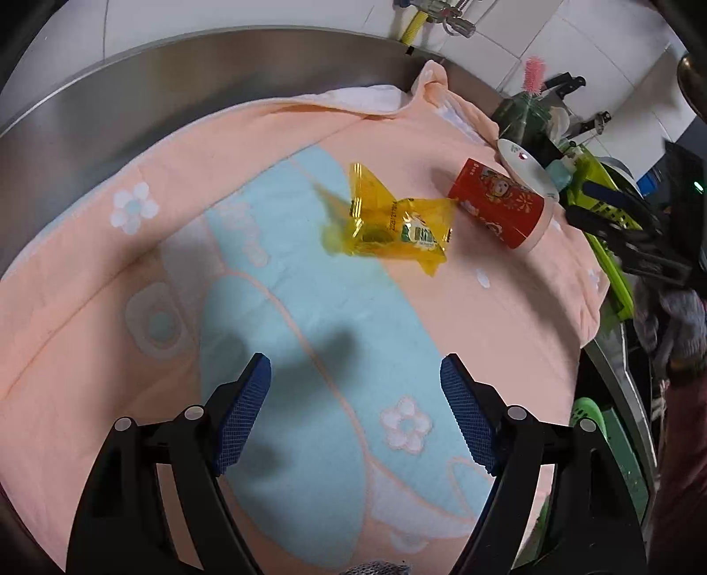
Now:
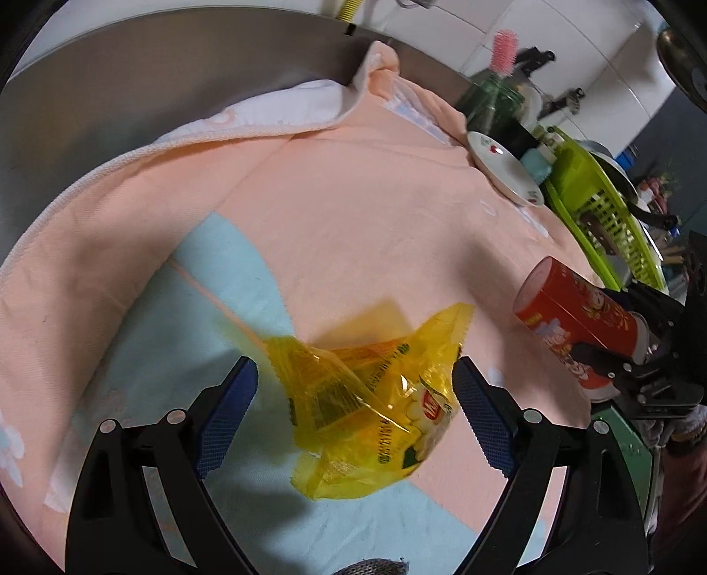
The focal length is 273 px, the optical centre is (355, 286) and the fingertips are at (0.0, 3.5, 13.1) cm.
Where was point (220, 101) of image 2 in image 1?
[323, 86]
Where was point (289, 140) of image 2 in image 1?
[363, 119]
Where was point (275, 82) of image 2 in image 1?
[355, 81]
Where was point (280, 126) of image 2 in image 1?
[359, 108]
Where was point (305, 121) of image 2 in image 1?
[374, 108]
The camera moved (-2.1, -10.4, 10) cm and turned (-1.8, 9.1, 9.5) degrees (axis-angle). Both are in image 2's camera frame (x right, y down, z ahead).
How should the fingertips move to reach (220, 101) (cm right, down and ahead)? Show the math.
In image 1: (323, 86)
Lens distortion: too large to triangulate
Estimated depth: about 15.9 cm
Right of the camera: about -10.7 cm
Down from the camera: about -14.6 cm
Offset = (right, down, depth) - fingertips = (-10.7, -14.6, 15.9) - (0.0, 3.5, 13.1) = (-10.7, -18.1, 2.8) cm
Is that point where the fingertips would close? no
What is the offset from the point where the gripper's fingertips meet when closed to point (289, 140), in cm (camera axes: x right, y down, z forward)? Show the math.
In image 1: (363, 119)
Lens distortion: too large to triangulate
Estimated depth: about 20.3 cm
Right of the camera: about -5.6 cm
Down from the camera: about -12.3 cm
Offset = (right, down, depth) - fingertips = (-5.6, -12.3, 20.3) - (0.0, 3.5, 13.1) = (-5.6, -15.8, 7.2) cm
Is that point where the fingertips would close? no
